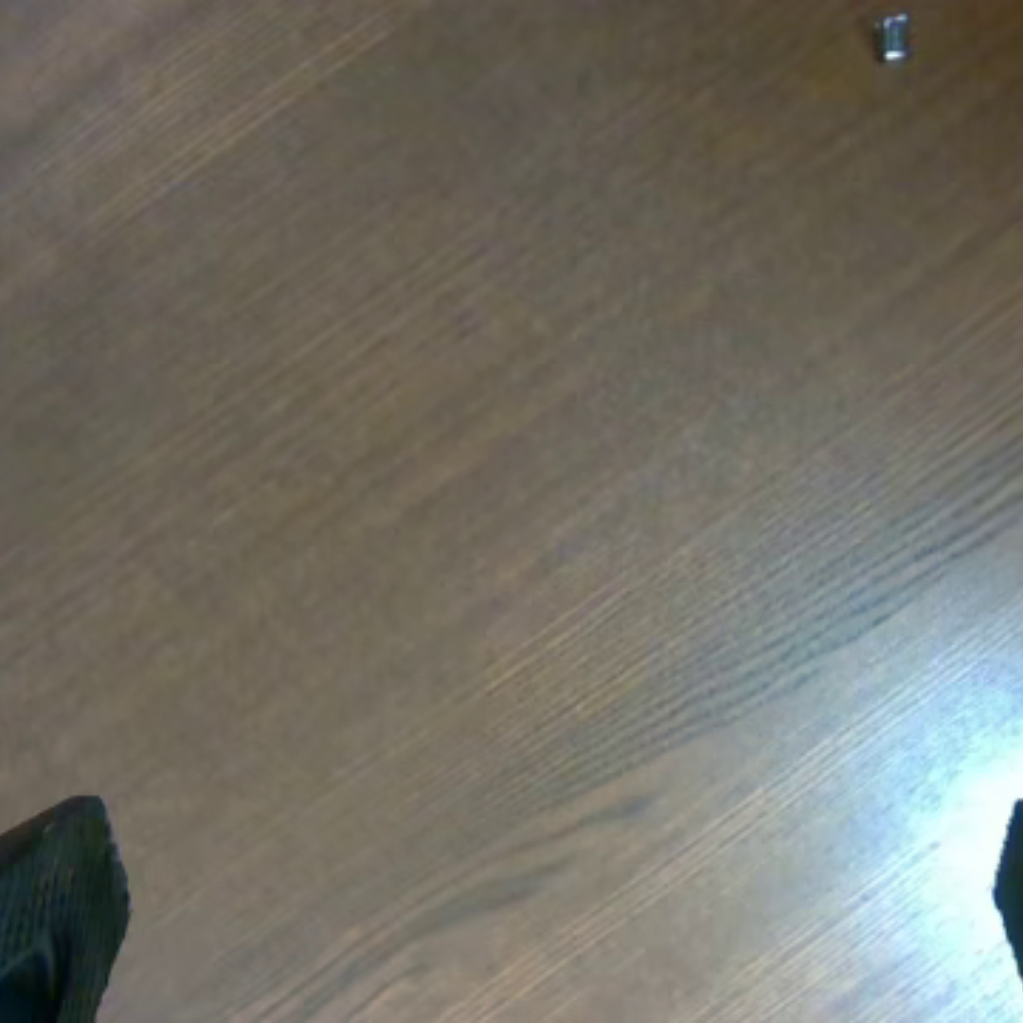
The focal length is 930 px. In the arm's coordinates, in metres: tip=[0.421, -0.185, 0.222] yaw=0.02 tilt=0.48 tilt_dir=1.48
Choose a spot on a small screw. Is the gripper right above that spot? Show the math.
Small screw: pixel (890, 41)
Going straight down, the gripper lands at: (534, 638)
Gap right in the image: about 0.130 m
Gap up in the image: about 0.220 m
Image right, in the arm's axes = (cos(yaw), sin(yaw)) = (cos(0.02), sin(0.02)) = (1.000, 0.020)
Image up, in the arm's axes = (-sin(yaw), cos(yaw)) = (-0.020, 1.000)
Move = gap right * image right + gap up * image up = 0.130 * (1.000, 0.020) + 0.220 * (-0.020, 1.000) = (0.126, 0.223) m
Goal = tip + move = (0.421, -0.185) + (0.126, 0.223) = (0.547, 0.038) m
Distance to move = sqrt(0.126^2 + 0.223^2) = 0.256 m
Lined up (within 0.02 m)? 0.256 >= 0.02, so no
